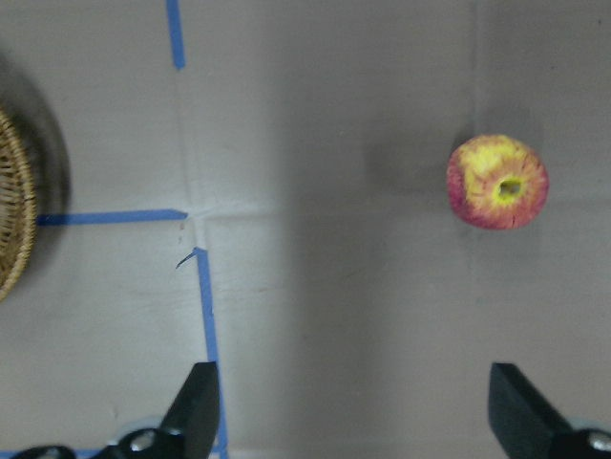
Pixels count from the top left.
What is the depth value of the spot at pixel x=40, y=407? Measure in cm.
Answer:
about 45 centimetres
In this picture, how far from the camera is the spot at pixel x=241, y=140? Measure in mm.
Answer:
about 388 millimetres
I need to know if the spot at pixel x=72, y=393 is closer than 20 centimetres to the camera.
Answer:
nope
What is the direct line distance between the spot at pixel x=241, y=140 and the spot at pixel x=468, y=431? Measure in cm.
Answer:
about 36 centimetres
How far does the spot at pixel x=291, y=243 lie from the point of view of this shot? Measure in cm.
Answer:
about 41 centimetres
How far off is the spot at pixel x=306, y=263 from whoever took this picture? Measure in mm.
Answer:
about 409 millimetres
